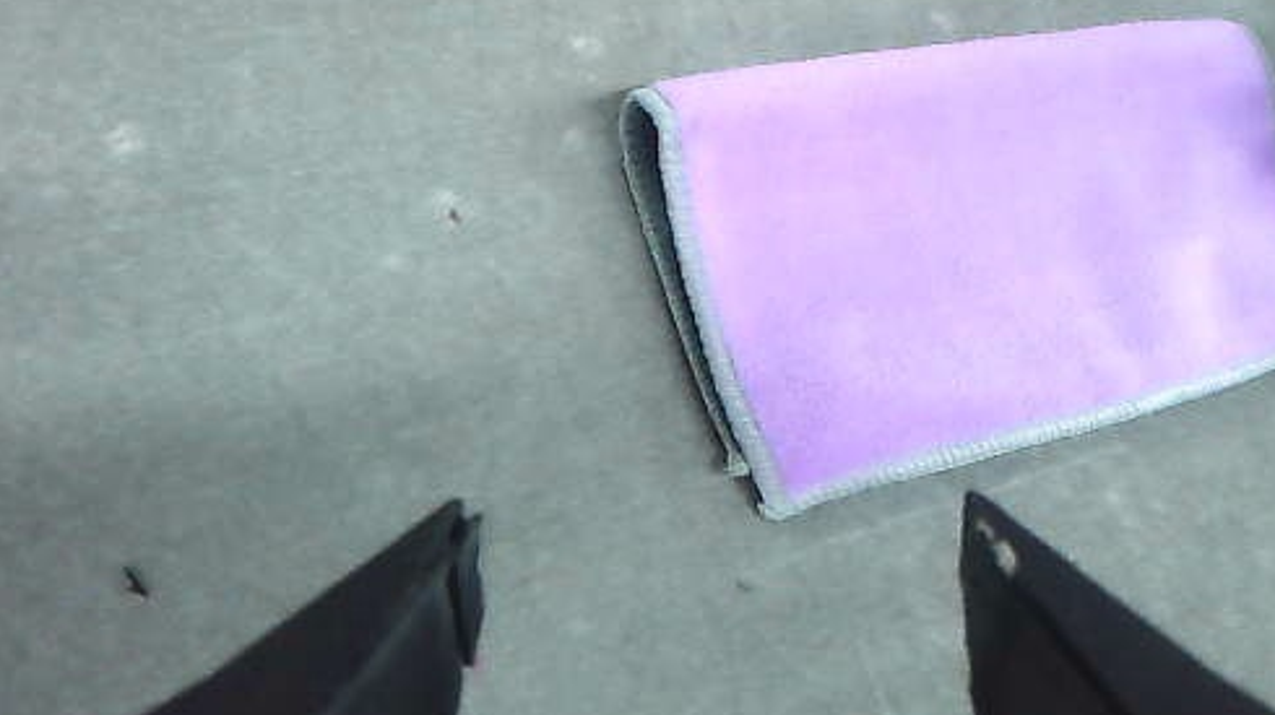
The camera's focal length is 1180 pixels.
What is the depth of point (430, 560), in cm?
11.1
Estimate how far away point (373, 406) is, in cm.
29.1
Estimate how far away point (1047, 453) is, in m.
0.350
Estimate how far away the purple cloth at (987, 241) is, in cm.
37.0
